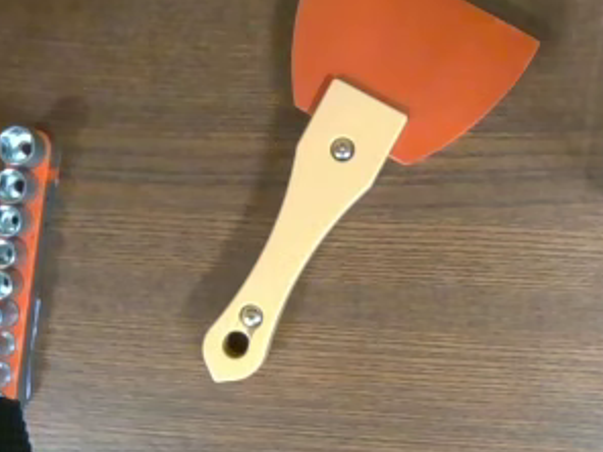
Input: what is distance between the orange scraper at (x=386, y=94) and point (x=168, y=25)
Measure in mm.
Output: ~100 mm
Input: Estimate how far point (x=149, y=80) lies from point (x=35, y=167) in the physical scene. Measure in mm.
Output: ~59 mm
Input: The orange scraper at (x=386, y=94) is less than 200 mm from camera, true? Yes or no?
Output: no
